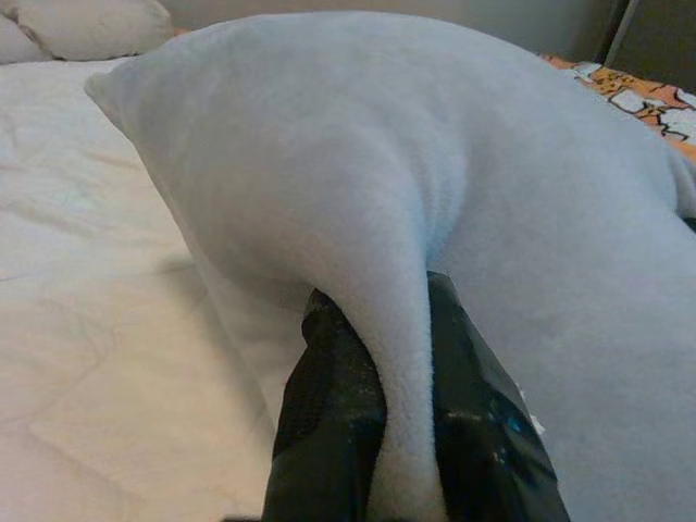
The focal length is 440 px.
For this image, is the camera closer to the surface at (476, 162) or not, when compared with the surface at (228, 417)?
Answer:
yep
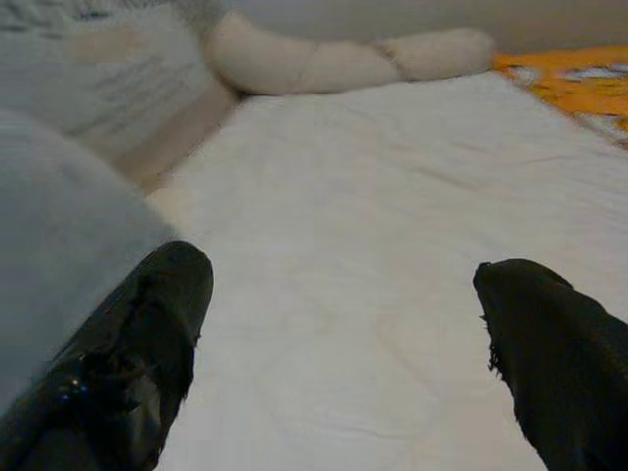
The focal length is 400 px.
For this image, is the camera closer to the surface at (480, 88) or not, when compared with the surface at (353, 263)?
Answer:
nope
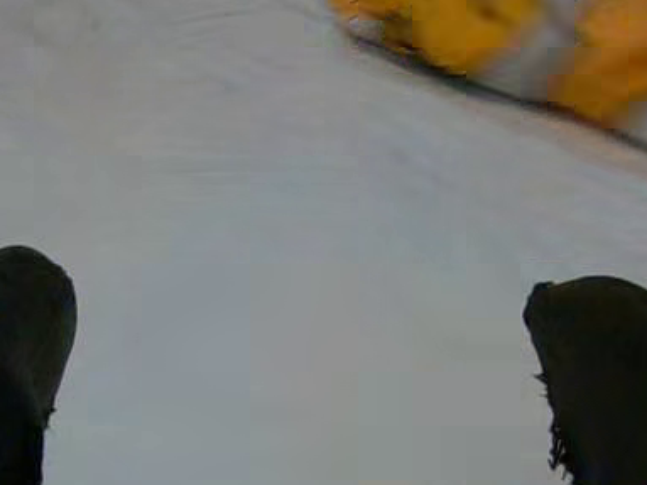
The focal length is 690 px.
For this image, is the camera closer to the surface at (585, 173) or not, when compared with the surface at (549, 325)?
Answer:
nope
